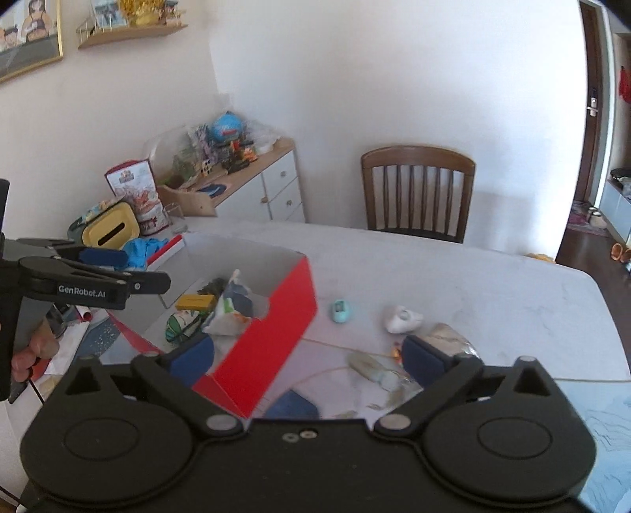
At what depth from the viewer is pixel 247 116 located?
122.4cm

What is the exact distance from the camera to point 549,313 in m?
0.364

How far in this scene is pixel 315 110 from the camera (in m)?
1.106

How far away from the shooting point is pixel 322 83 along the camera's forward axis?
40.15 inches

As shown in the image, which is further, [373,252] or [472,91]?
[472,91]

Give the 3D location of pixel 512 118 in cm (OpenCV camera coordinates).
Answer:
(77.2, -57.5, 81.2)

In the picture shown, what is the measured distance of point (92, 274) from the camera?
0.162 metres

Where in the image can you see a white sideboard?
(272, 193)

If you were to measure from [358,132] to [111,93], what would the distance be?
968mm

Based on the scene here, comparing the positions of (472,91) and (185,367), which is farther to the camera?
(472,91)

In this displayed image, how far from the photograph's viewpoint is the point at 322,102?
3.525ft

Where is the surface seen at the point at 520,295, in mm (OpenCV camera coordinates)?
(362, 45, 410)

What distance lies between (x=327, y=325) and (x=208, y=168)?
91.9 cm

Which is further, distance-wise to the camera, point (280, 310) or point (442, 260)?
point (442, 260)

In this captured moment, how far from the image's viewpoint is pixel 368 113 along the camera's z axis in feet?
3.416

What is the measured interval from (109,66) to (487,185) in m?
1.507

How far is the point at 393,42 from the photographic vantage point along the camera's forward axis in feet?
2.675

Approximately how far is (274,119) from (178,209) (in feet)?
2.357
